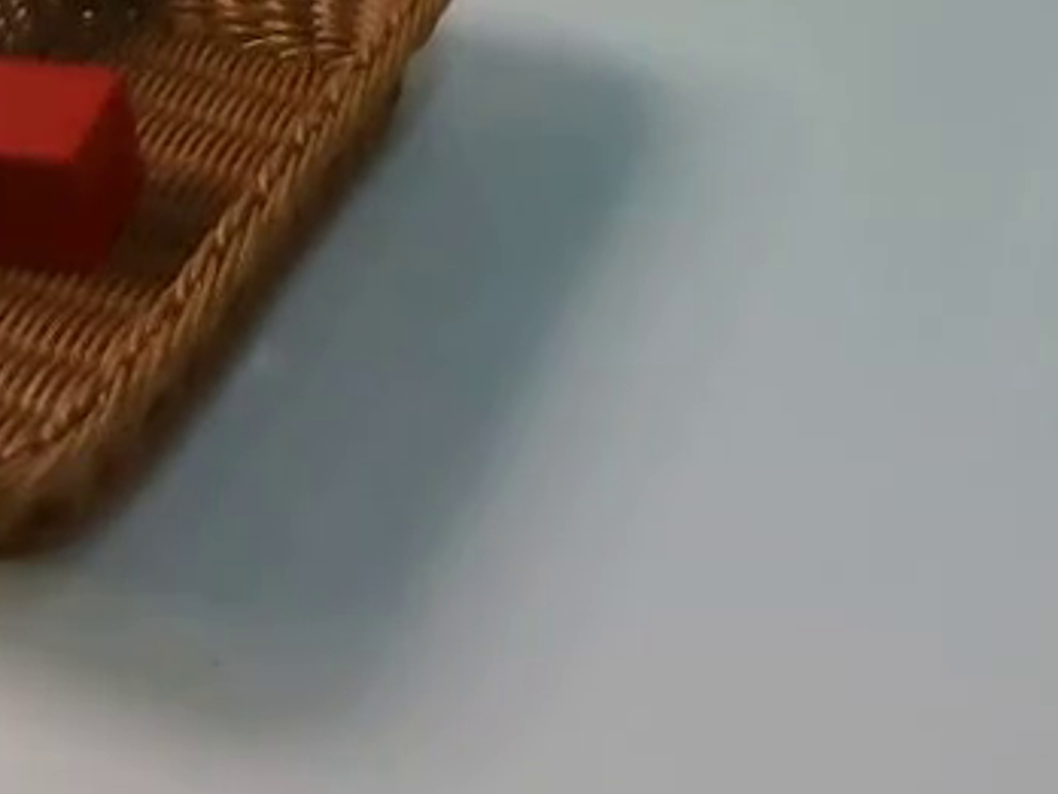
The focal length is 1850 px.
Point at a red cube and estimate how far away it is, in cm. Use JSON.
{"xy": [31, 150], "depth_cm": 61.0}
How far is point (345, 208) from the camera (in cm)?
67.3
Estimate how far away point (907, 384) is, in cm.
60.5
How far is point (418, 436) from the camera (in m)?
0.59
